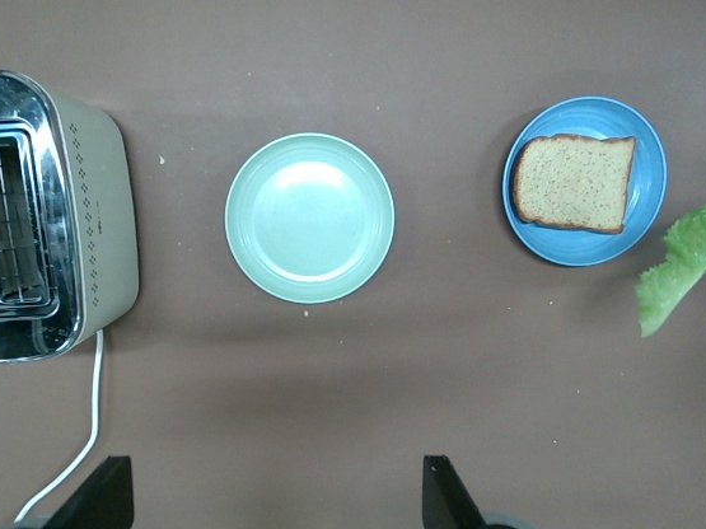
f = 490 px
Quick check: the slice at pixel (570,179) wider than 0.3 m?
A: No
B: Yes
A
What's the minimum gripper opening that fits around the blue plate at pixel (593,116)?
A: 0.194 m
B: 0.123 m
A
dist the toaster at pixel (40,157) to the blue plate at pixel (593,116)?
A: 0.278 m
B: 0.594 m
B
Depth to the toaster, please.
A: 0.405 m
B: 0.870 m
A
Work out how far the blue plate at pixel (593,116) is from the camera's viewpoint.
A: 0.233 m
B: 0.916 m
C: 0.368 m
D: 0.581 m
D
